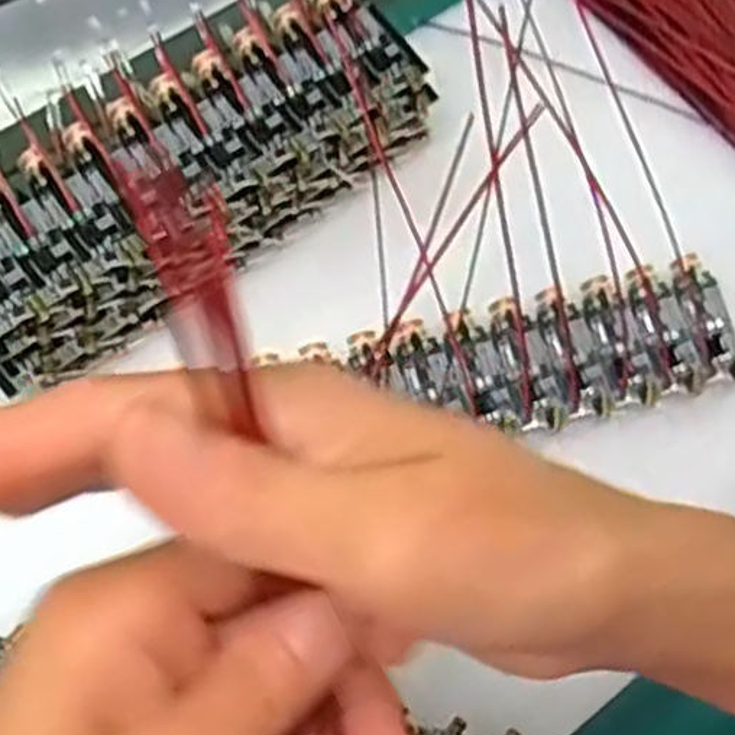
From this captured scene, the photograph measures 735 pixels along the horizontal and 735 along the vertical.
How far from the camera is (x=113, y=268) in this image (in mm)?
315

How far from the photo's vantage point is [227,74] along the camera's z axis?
340 mm

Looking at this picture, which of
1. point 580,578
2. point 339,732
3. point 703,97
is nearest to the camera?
point 580,578

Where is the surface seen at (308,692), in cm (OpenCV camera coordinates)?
(-1.1, 5.9, 17.9)

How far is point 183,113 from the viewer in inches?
13.18

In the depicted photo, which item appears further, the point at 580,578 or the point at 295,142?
the point at 295,142

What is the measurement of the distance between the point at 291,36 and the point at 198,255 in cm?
8.0

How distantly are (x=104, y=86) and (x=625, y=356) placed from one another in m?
0.18

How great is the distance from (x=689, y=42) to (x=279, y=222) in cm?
17.0

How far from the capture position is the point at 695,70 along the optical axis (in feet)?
1.26

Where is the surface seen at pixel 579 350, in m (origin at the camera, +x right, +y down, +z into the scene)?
(0.068, -0.004, 0.327)

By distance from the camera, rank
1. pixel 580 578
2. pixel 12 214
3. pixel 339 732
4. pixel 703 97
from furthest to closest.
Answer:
pixel 703 97 > pixel 12 214 > pixel 339 732 > pixel 580 578

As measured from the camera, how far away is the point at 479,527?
158 millimetres

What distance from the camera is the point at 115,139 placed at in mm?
329

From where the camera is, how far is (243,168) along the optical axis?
1.078 feet

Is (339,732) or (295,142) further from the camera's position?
(295,142)

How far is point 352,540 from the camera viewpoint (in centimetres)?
15.5

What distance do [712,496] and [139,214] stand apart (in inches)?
7.72

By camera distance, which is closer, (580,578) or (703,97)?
(580,578)

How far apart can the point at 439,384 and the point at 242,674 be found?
0.16m

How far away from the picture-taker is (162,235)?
1.051 ft

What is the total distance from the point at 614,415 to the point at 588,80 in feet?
0.42

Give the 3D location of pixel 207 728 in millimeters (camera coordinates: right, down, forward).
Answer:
(-27, 61, 165)
